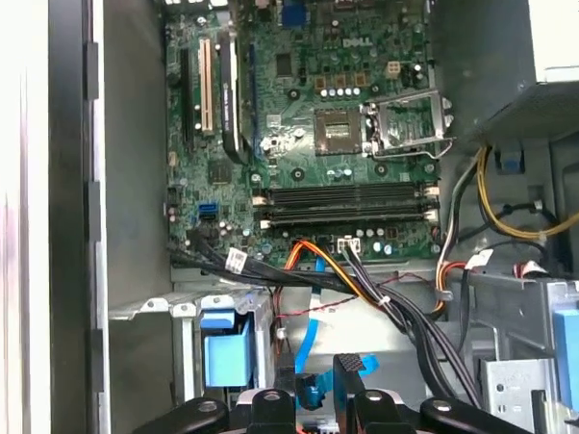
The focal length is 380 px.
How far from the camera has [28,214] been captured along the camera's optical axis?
379mm

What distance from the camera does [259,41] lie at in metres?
0.36

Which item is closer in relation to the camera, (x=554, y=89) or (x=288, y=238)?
(x=554, y=89)

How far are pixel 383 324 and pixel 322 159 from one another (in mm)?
162

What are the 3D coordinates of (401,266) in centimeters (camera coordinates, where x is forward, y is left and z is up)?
(34.2, -10.1, -4.4)

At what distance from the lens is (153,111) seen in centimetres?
33.0

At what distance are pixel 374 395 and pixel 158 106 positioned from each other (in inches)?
12.13

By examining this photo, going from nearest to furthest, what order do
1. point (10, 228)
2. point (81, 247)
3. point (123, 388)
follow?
point (81, 247) < point (123, 388) < point (10, 228)

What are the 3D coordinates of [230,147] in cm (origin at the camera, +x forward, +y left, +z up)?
(28.5, 4.4, 5.1)

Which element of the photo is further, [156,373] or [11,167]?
[11,167]

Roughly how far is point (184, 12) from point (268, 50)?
89 mm

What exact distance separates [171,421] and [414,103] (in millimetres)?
328

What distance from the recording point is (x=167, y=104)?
361mm

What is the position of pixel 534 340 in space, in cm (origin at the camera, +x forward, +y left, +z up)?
(20.3, -13.3, -6.7)

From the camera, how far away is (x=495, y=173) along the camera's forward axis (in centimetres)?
34.8

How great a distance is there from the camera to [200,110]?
35.0 cm

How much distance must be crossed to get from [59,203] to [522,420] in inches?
10.10

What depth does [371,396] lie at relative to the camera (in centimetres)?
11.5

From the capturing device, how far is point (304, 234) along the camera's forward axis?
33.7 cm

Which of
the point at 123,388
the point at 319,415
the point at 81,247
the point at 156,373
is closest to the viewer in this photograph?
the point at 81,247

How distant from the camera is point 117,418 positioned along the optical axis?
0.782 feet

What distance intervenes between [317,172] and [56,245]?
21.9 cm

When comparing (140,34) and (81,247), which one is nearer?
(81,247)
